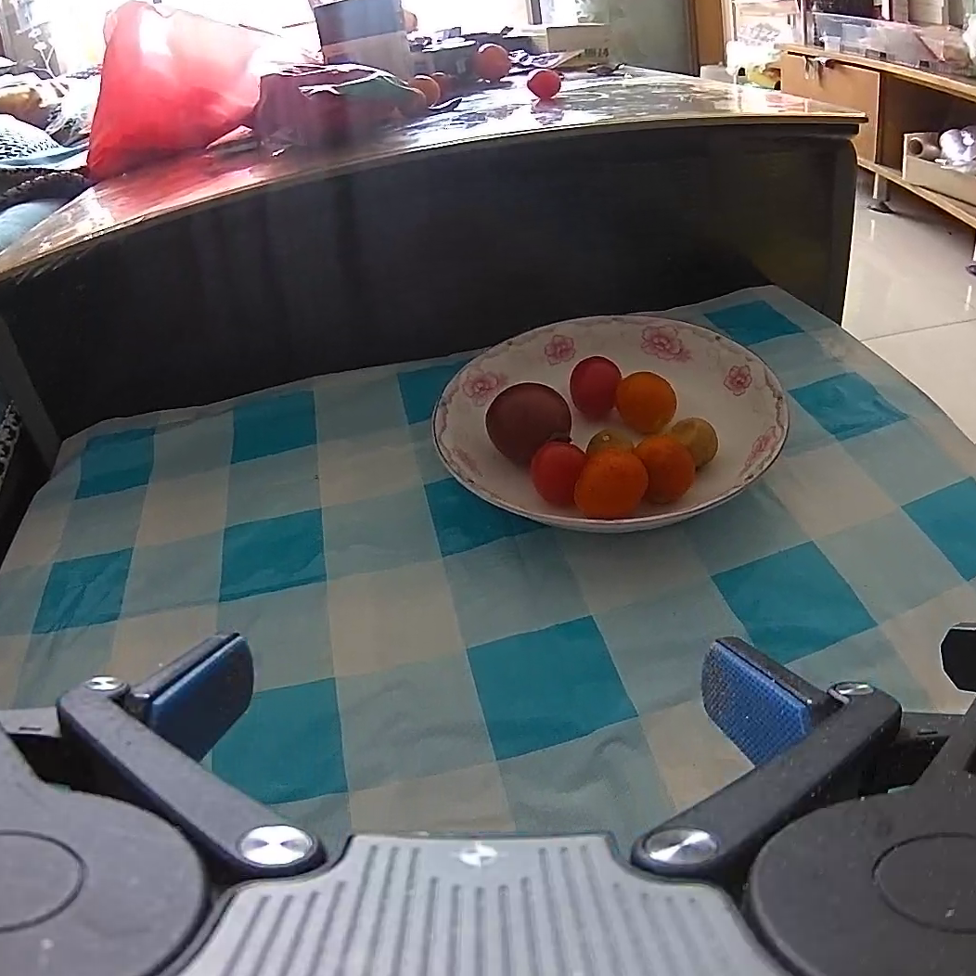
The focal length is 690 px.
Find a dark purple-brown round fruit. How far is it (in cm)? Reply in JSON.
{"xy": [524, 416], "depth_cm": 33.9}
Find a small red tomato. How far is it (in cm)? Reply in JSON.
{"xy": [597, 378], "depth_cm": 37.0}
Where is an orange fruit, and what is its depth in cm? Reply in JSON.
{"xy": [643, 399], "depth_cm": 35.1}
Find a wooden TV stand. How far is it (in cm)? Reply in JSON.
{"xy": [900, 101], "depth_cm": 122.6}
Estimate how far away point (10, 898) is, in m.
0.044
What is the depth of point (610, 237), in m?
0.442
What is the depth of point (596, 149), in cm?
39.7
